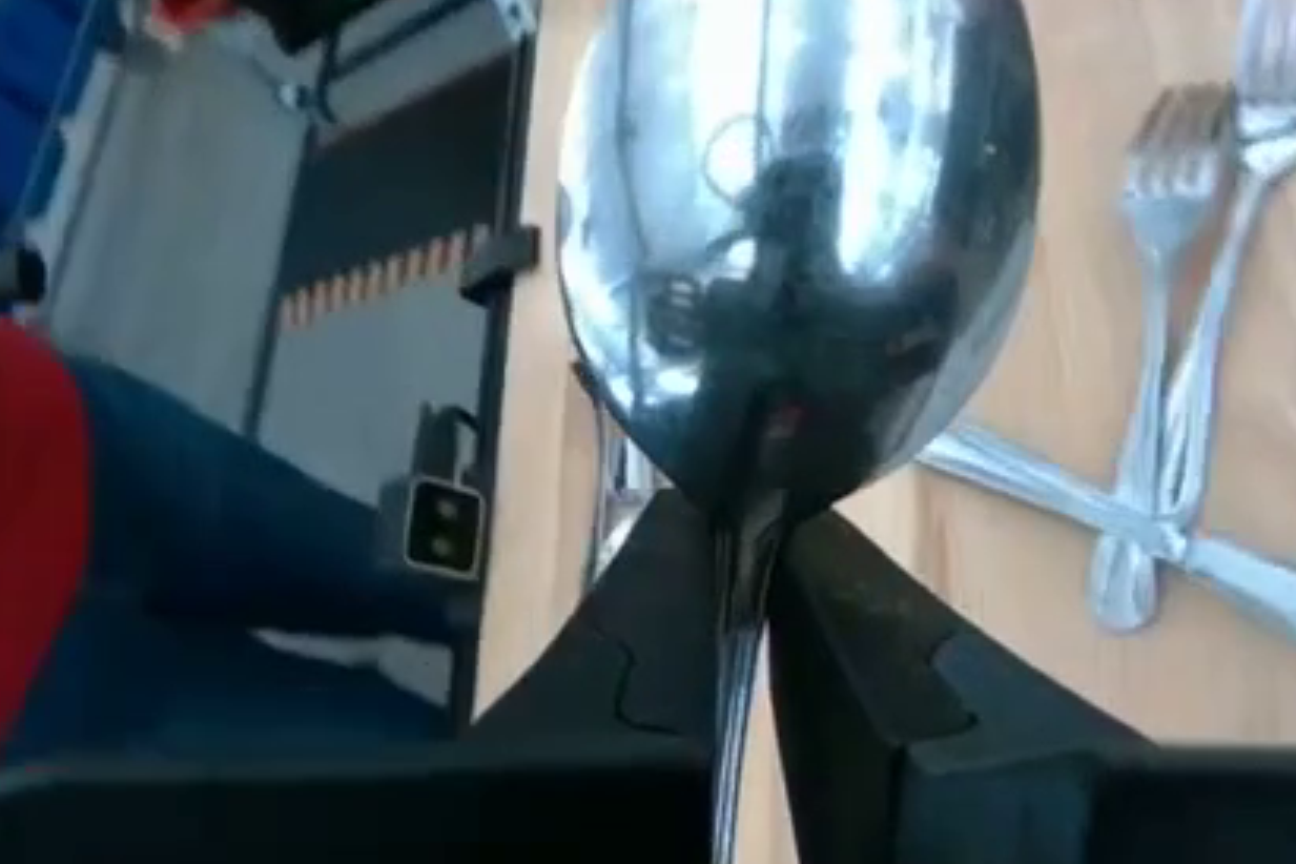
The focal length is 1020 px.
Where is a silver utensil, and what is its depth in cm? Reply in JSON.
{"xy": [802, 111], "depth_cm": 7.4}
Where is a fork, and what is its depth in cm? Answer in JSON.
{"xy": [1284, 55], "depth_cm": 34.1}
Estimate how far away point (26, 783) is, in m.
0.03
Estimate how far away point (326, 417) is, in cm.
211.4
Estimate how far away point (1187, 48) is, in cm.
36.4
